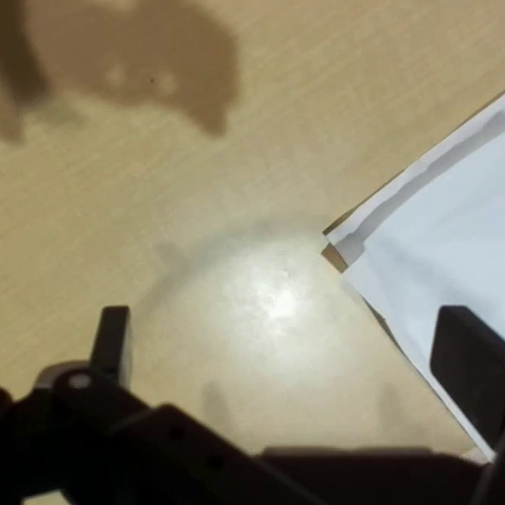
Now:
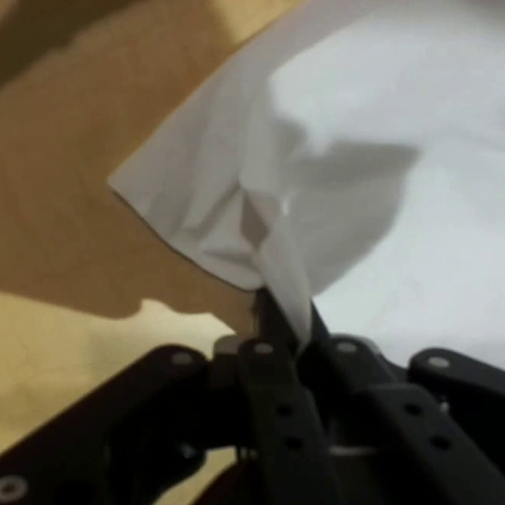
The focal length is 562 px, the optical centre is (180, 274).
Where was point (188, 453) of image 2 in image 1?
on the gripper
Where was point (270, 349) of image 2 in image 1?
on the gripper
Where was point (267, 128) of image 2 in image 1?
[375, 229]
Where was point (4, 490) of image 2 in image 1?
on the gripper
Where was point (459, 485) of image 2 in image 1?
on the gripper
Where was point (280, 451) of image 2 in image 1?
on the gripper
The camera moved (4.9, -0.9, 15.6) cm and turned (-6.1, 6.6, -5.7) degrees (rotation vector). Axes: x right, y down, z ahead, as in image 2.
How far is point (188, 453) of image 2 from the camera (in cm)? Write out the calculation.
Same point in image 1: it moves with the camera, so can't triangulate
Depth ≈ 12.4 cm
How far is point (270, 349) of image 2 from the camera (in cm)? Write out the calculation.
Same point in image 1: it moves with the camera, so can't triangulate
Depth ≈ 12.8 cm
